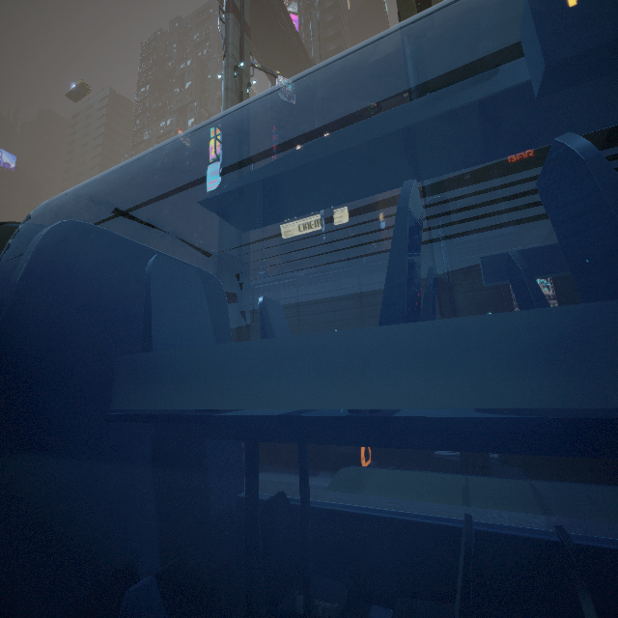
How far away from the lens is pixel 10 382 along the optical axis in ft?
6.39

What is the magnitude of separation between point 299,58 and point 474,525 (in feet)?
155

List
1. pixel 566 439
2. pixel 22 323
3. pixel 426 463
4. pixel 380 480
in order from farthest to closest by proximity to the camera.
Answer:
pixel 426 463, pixel 380 480, pixel 22 323, pixel 566 439

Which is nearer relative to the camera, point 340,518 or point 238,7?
point 340,518

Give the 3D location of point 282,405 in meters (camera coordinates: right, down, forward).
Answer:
(-0.09, 0.31, 1.00)

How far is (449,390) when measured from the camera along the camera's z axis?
803 mm

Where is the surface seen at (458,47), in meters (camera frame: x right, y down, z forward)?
(16.36, -28.63, 33.88)

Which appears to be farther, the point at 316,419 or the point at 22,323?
the point at 22,323

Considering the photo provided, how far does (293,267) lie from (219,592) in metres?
43.0

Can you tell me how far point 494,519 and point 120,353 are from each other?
9.75m

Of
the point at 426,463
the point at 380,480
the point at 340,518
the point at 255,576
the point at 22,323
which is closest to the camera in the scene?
the point at 255,576

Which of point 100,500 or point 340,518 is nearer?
point 100,500

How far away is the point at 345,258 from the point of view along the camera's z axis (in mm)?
41844

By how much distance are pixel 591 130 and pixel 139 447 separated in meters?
4.07

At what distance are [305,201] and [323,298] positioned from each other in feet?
82.1

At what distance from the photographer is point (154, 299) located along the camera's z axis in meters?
1.82

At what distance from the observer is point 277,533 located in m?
2.63

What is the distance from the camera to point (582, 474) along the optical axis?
1015 centimetres

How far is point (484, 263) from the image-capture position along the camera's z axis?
9.16ft

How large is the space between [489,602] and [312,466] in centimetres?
1060

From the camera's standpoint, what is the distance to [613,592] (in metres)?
2.20

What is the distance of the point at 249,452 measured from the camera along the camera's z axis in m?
1.87

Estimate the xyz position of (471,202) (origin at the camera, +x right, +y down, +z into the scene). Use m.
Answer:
(18.10, -11.87, 34.38)
